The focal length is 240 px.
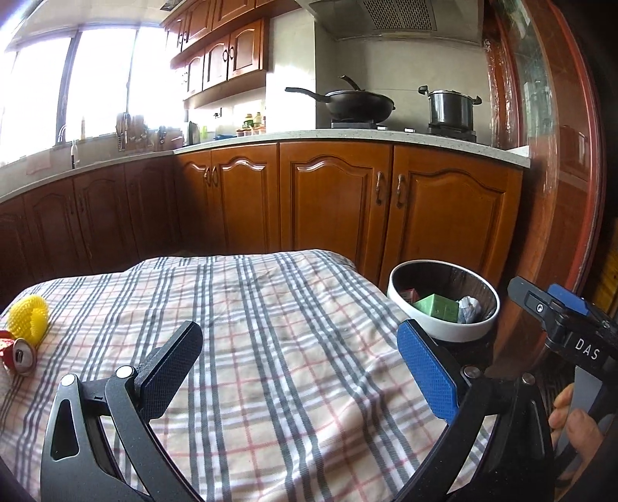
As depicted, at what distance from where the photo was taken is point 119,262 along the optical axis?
1221 millimetres

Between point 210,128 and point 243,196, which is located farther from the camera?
point 210,128

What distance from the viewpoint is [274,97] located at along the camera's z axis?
1162 millimetres

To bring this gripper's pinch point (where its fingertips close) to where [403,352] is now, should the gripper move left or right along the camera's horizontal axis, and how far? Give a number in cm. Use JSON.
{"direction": "right", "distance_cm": 5.1}

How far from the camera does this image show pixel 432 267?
16.45 inches

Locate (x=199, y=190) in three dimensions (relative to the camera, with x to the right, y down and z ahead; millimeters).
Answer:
(-582, -372, 1297)

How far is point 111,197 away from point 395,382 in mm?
1581

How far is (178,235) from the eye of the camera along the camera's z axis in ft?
5.124

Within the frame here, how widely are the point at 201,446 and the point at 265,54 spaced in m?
1.649

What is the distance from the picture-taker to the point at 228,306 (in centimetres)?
34.0

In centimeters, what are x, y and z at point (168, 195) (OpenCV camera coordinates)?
(-87.6, -39.8, 142.0)

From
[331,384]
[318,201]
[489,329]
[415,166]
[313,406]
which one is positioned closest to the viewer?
[313,406]

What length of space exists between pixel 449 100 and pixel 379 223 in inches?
23.78

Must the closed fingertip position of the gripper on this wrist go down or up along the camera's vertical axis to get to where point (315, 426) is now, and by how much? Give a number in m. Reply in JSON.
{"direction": "down", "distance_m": 0.118}

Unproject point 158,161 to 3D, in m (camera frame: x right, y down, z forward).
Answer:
(-0.911, -0.604, 1.279)

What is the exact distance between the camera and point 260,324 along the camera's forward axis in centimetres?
30.3

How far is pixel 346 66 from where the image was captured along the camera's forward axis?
3.574 ft

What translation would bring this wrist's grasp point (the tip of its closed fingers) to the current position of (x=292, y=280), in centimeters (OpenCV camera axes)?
(-0.8, 1.0, 27.2)

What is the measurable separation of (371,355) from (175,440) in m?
0.229

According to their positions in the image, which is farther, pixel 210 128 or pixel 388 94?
pixel 210 128

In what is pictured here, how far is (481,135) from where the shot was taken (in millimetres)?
855

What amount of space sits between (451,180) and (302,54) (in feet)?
3.408

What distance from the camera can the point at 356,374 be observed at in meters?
0.226

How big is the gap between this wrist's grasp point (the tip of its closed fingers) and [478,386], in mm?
99

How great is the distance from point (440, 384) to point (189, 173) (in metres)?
1.539

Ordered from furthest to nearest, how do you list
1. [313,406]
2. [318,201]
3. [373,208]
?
[318,201], [373,208], [313,406]

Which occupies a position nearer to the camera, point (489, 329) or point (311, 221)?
point (489, 329)
